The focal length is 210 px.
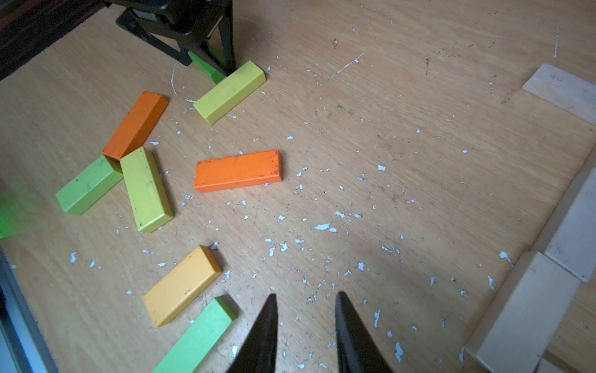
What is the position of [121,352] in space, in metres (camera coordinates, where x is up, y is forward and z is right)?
(-0.134, 0.179, -0.155)

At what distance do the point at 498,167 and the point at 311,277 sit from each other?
0.20m

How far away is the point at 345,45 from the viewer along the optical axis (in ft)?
0.90

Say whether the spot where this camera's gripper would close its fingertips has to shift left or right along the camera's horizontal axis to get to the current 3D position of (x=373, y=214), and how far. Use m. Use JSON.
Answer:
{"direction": "right", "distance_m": 0.068}

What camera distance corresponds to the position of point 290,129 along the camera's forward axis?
0.783ft

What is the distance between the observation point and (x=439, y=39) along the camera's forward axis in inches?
10.30

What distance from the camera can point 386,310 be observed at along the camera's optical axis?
167 millimetres

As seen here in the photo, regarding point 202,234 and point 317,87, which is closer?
point 202,234

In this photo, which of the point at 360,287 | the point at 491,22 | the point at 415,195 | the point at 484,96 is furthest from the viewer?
the point at 491,22

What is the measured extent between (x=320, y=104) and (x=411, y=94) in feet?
0.34

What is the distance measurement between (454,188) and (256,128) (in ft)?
0.70

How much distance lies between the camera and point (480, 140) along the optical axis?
0.685 ft

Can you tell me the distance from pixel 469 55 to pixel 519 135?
106 mm

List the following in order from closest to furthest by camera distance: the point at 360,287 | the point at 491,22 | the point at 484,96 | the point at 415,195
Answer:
the point at 360,287, the point at 415,195, the point at 484,96, the point at 491,22

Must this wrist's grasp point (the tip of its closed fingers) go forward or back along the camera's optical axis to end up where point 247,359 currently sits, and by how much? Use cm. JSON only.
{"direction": "back", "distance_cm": 3.4}

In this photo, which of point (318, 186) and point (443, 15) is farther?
point (443, 15)

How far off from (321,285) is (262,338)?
0.391 feet

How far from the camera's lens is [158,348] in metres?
0.18

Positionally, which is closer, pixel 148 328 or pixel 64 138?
pixel 148 328

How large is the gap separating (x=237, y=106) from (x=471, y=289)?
0.29 metres

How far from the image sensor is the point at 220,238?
8.03 inches

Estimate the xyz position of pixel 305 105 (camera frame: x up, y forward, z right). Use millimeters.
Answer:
(88, 248, 5)

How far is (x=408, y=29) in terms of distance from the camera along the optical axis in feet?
0.89

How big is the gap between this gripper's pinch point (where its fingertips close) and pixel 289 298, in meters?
0.09

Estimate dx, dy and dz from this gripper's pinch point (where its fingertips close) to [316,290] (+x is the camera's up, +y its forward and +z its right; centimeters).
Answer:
(-3.3, 8.3, 1.3)

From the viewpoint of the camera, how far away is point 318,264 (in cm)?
18.5

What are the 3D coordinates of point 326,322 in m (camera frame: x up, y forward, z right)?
(-0.104, 0.169, 0.021)
